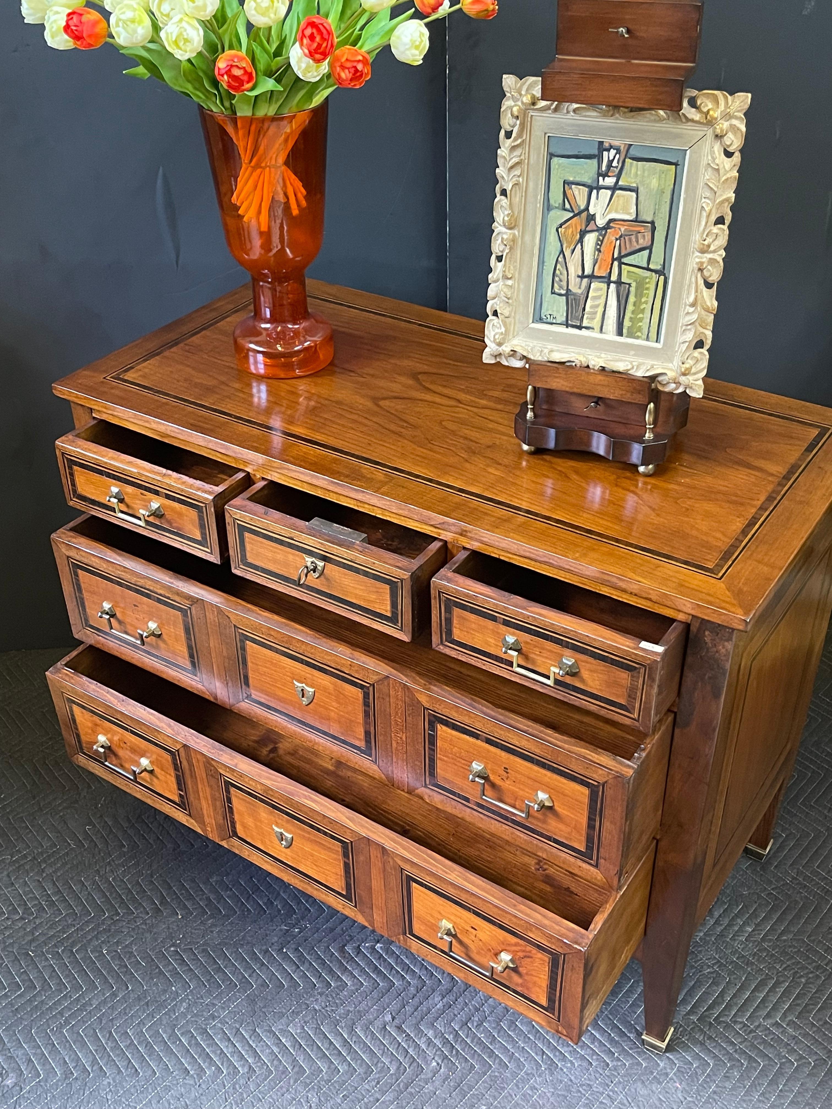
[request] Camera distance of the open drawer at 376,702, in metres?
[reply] 2.50 m
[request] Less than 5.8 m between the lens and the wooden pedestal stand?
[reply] Yes
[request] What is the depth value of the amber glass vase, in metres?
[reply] 2.56 m
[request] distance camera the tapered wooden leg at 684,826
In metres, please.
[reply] 2.42 m
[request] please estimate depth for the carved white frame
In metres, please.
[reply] 2.24 m
